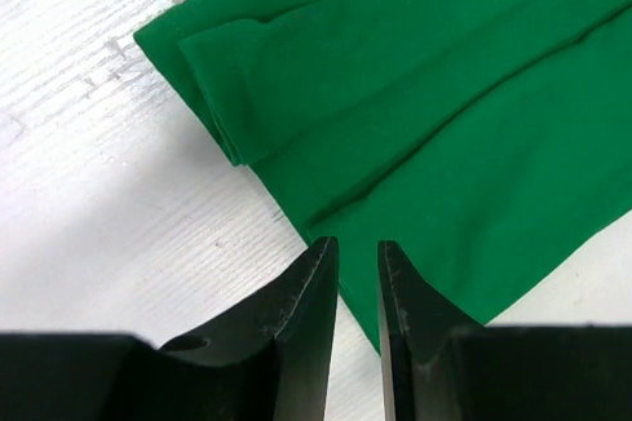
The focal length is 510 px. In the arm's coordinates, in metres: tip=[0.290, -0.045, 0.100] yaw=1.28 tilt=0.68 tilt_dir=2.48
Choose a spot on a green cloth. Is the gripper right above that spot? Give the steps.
Green cloth: pixel (465, 67)
Spot straight below the gripper: (313, 187)
Offset right in the picture ≈ 0.070 m
Offset up in the picture ≈ 0.051 m
Picture right, in the arm's axes = (cos(yaw), sin(yaw)) = (cos(1.28), sin(1.28)) = (0.287, 0.958)
Picture up, in the arm's axes = (-sin(yaw), cos(yaw)) = (-0.958, 0.287)
Move = offset right × picture right + offset up × picture up = 0.070 × (0.287, 0.958) + 0.051 × (-0.958, 0.287) = (-0.029, 0.082) m
Goal = tip + move = (0.290, -0.045) + (-0.029, 0.082) = (0.261, 0.037) m
Distance to move = √((-0.029)² + 0.082²) = 0.087 m
Lined up (within 0.02 m)? 0.087 ≥ 0.02, so no
